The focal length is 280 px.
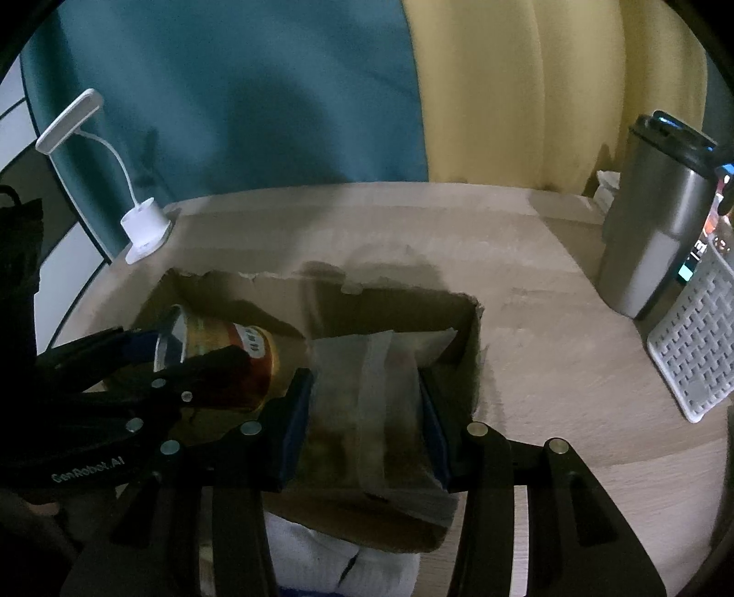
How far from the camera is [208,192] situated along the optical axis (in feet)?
1.59

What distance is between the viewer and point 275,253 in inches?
12.52

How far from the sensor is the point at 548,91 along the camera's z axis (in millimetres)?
201

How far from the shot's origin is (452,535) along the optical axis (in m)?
0.11

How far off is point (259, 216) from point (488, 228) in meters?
0.32

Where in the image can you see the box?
(475, 358)

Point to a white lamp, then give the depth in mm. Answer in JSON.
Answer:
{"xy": [144, 227], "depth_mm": 384}

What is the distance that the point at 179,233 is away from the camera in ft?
1.37

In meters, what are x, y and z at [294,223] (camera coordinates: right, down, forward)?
(-0.092, -0.102, 0.356)

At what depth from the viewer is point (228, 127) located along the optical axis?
1.143 ft

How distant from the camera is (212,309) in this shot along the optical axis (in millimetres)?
229

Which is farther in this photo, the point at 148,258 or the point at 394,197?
the point at 148,258

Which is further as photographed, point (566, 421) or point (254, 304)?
point (254, 304)

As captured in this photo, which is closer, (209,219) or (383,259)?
(383,259)

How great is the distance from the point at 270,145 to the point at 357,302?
347mm

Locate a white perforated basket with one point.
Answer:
[692,348]

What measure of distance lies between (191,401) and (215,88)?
43.1 cm

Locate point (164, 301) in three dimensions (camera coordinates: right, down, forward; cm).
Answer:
(-17.8, 0.0, 20.6)

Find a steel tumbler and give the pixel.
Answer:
[651, 229]

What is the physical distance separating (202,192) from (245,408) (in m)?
0.52

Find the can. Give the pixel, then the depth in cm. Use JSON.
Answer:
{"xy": [261, 370], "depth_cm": 14.1}

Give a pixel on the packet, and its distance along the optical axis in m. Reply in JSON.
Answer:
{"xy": [367, 404], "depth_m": 0.097}

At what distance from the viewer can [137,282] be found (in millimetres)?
348
